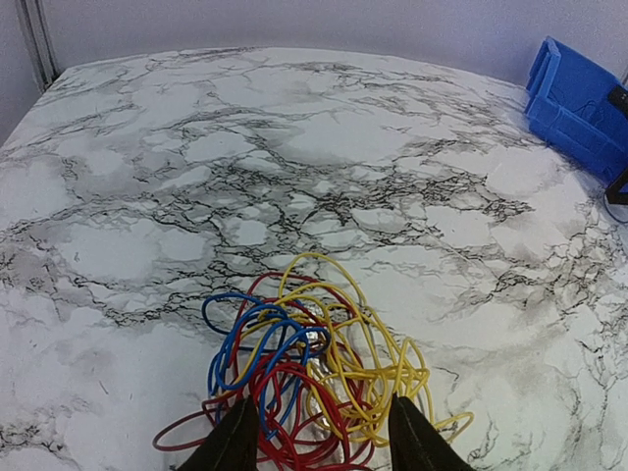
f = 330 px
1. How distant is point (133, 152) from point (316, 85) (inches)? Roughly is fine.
8 in
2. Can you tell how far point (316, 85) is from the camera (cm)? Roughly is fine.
35 cm
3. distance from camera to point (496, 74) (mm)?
509 mm
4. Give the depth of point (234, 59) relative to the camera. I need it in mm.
375 mm
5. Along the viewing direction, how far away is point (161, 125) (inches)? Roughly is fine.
11 in
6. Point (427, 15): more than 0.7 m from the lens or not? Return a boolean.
false
